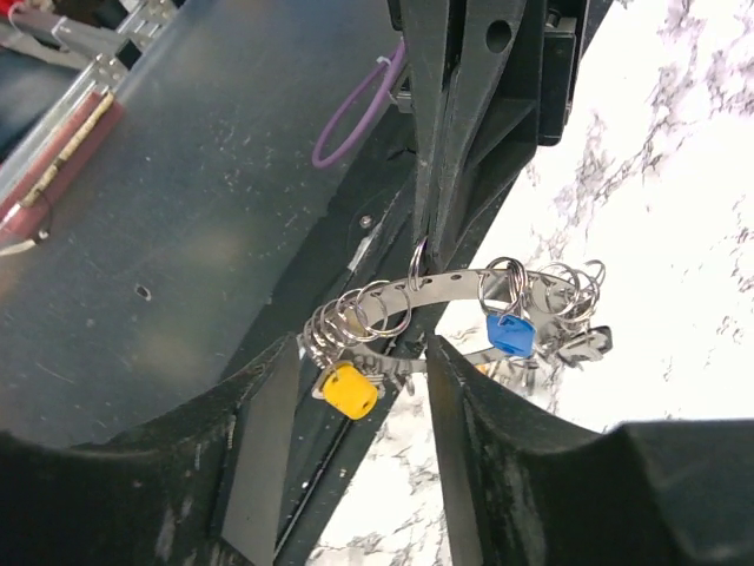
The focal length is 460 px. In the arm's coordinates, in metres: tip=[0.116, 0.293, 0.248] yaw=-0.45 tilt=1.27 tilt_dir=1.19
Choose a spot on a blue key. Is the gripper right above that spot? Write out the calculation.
Blue key: pixel (511, 335)
Spot straight below the gripper: (439, 423)
Offset right in the image ≈ 0.049 m
Offset up in the image ≈ 0.007 m
Image right, in the arm's axes = (cos(yaw), sin(yaw)) = (cos(-0.45), sin(-0.45)) = (0.900, -0.435)
Image up, in the arm's axes = (-sin(yaw), cos(yaw)) = (0.435, 0.900)
Move = offset right * image right + offset up * image up = 0.049 * (0.900, -0.435) + 0.007 * (0.435, 0.900) = (0.047, -0.015) m
New position = tip + move = (0.116, 0.293) + (0.047, -0.015) = (0.163, 0.278) m
Distance to move = sqrt(0.047^2 + (-0.015)^2) = 0.049 m
Lined up (within 0.02 m)? 0.049 >= 0.02, so no
